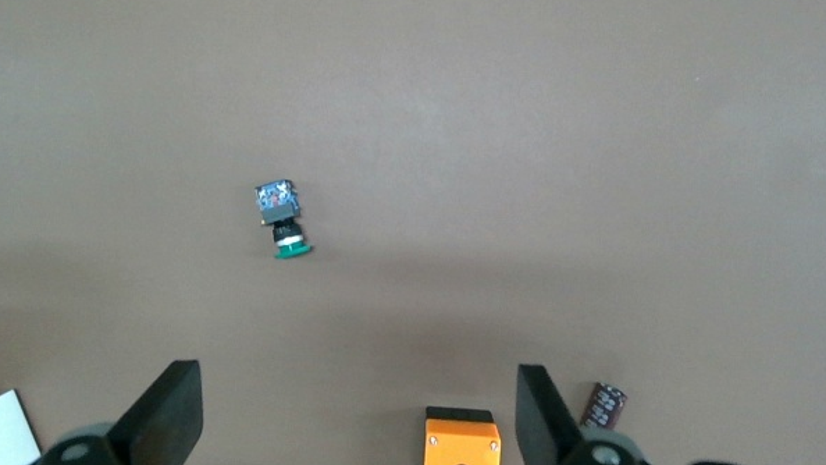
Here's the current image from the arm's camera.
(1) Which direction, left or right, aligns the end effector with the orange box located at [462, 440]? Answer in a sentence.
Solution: I'm going with right.
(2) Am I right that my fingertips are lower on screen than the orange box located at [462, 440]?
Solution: No.
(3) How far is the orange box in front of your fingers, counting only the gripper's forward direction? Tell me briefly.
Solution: About 32.7 cm, forward only.
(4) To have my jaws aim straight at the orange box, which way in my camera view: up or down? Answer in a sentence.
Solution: The answer is down.
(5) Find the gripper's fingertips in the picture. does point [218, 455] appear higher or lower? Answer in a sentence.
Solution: In the picture, point [218, 455] appears lower than the gripper's fingertips.
